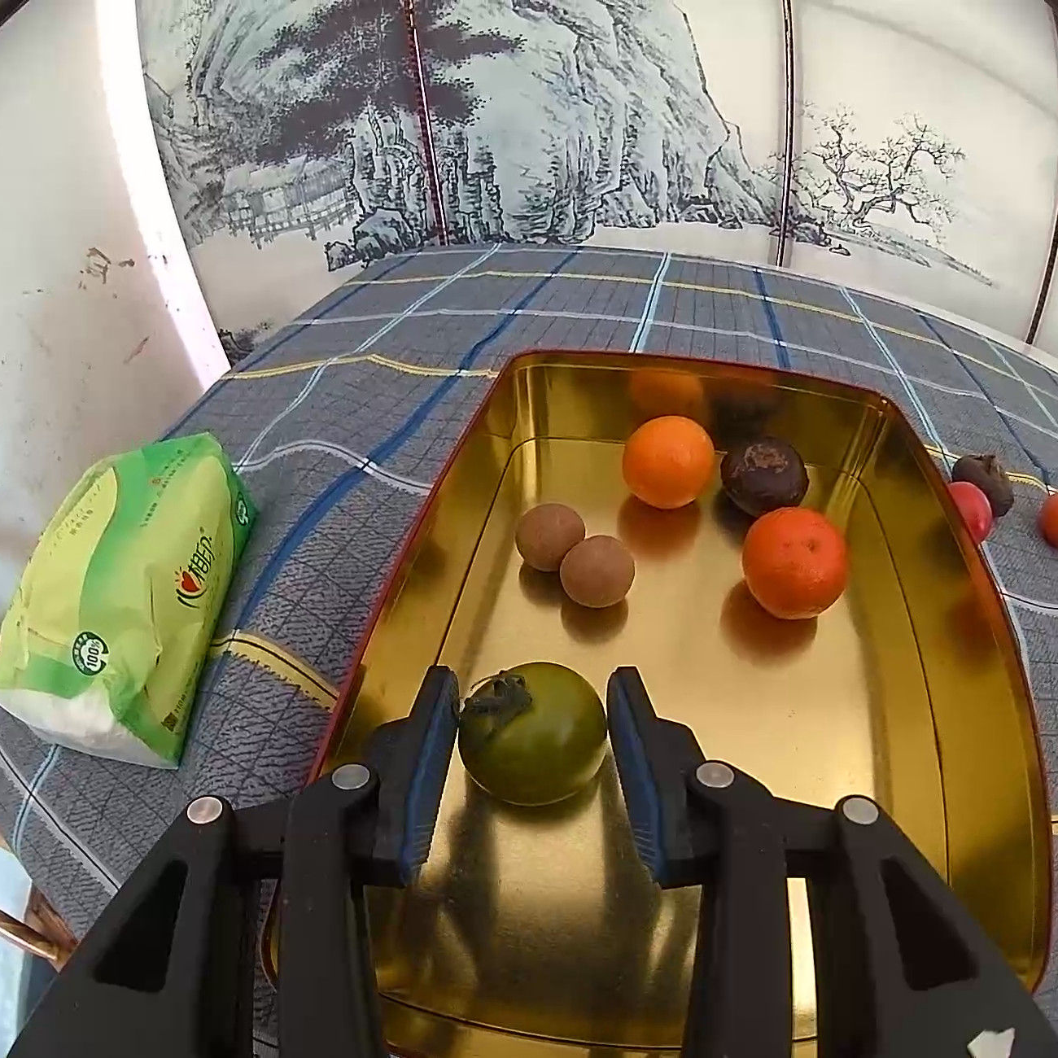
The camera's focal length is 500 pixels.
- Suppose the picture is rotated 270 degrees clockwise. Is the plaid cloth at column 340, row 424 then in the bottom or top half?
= bottom
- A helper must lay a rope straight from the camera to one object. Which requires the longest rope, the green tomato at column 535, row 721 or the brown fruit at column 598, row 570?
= the brown fruit
